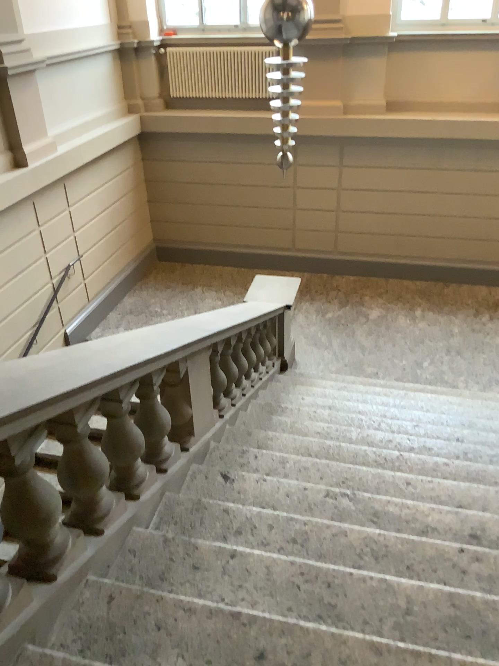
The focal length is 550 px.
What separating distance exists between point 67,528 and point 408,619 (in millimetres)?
1221

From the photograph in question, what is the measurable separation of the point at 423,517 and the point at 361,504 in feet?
0.96

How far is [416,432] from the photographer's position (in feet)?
12.7

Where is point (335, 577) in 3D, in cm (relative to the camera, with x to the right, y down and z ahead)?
(33, 95, 208)

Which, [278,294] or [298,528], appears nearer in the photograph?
[298,528]

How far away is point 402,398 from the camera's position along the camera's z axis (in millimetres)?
4809

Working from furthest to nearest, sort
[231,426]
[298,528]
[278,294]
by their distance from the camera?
[278,294] > [231,426] > [298,528]

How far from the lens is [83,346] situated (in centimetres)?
204

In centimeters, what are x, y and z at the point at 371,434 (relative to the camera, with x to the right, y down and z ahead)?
(84, 74, 377)

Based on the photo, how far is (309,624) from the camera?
1756 millimetres

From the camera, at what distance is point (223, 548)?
7.26ft

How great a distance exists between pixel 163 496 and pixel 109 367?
3.21 feet

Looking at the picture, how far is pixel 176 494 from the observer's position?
265cm

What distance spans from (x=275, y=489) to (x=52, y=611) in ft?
4.39

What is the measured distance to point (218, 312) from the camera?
3473 millimetres

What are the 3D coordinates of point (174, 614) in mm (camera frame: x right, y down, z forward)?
(-243, 940, 1798)

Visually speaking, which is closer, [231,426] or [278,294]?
[231,426]

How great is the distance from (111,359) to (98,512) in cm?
64

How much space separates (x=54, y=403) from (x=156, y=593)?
2.70 feet

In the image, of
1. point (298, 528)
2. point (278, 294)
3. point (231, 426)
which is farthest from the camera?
point (278, 294)

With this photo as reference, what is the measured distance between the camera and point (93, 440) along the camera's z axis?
2066mm

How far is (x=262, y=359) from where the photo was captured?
489 cm
